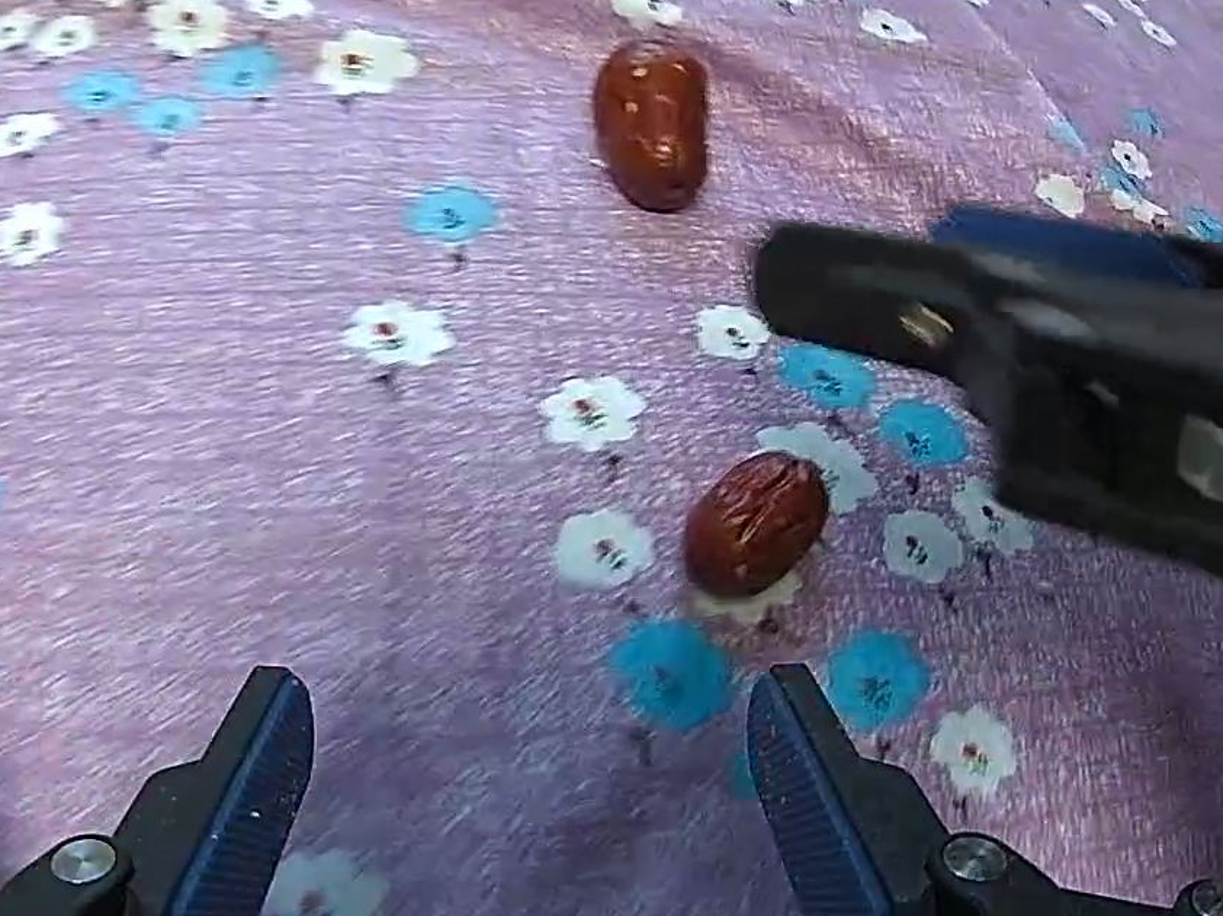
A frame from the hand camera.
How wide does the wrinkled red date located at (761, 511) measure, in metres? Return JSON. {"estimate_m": 0.022}
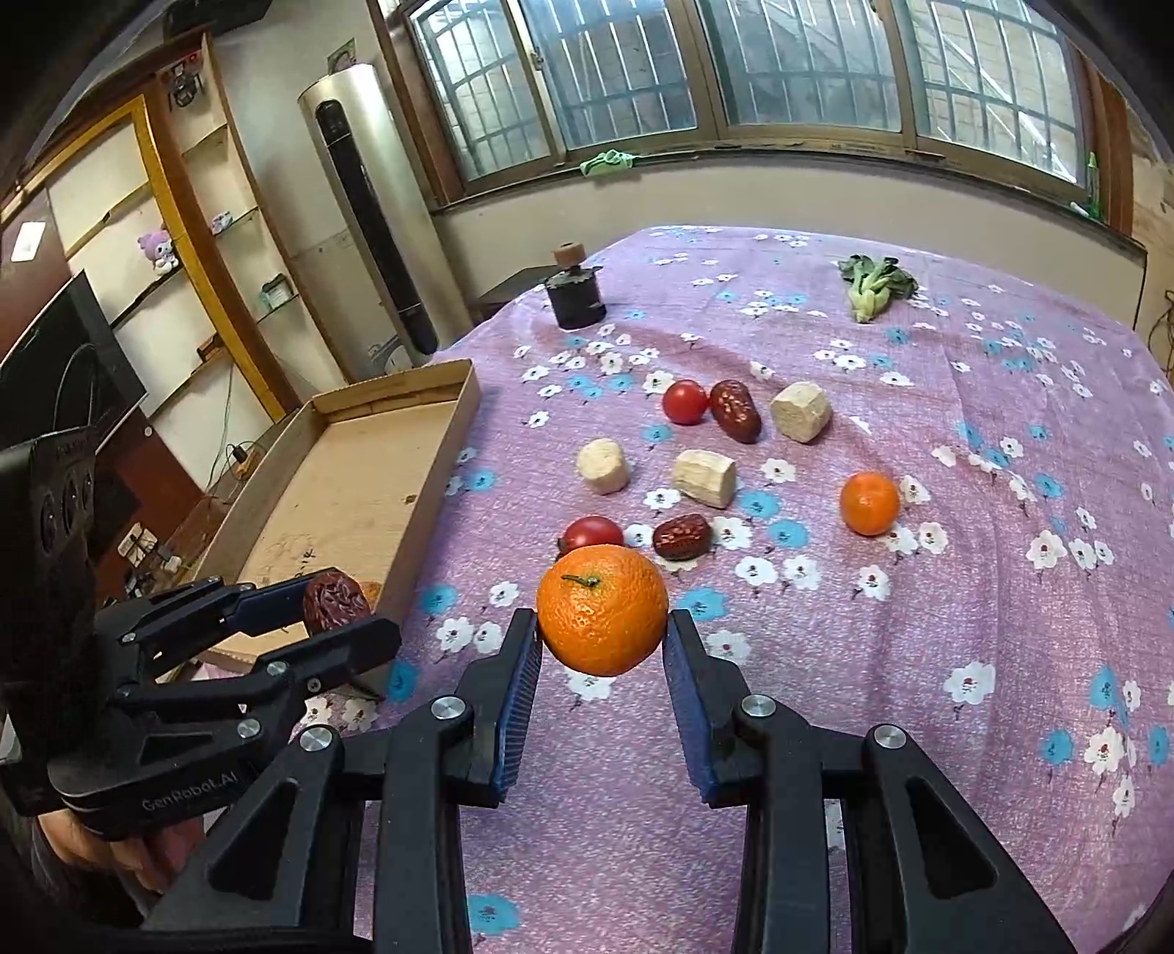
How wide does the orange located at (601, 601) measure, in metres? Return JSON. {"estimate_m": 0.034}
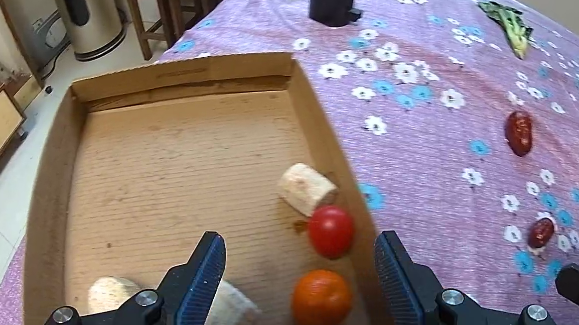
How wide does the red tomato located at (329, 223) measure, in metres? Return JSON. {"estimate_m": 0.028}
